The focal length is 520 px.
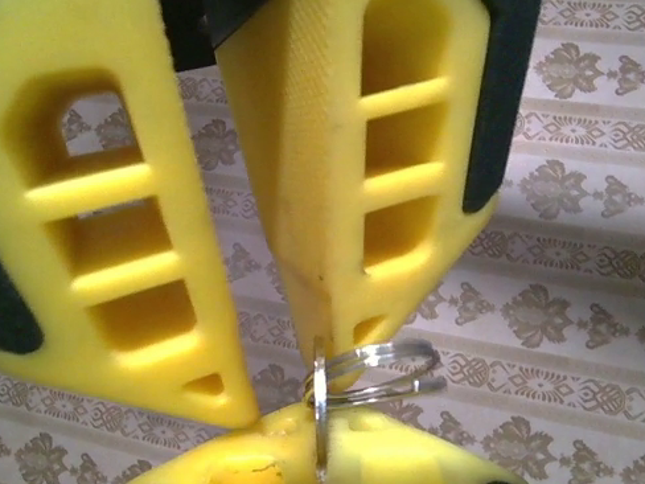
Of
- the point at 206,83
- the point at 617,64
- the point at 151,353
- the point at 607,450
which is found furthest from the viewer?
the point at 206,83

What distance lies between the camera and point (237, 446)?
0.074m

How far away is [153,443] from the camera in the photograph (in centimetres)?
60.6

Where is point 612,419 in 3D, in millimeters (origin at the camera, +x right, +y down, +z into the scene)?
(297, 182, 528)

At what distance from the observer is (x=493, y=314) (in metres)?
0.565

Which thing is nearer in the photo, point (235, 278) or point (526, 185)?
point (526, 185)

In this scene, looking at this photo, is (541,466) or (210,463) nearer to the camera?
(210,463)

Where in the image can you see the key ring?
[372, 370]

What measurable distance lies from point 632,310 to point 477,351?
0.539 feet

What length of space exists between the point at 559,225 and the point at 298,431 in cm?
55.6

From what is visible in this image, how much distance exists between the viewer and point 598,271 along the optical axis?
1.812ft

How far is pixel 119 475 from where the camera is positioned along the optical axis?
0.608m

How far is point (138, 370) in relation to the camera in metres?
0.062

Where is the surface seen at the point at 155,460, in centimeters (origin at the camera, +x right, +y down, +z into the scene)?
(-19.7, 25.8, 60.3)

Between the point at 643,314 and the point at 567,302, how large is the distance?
0.074 meters

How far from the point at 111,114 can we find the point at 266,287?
0.322 meters

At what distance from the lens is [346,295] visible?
0.070 meters

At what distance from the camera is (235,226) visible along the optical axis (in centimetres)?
63.0
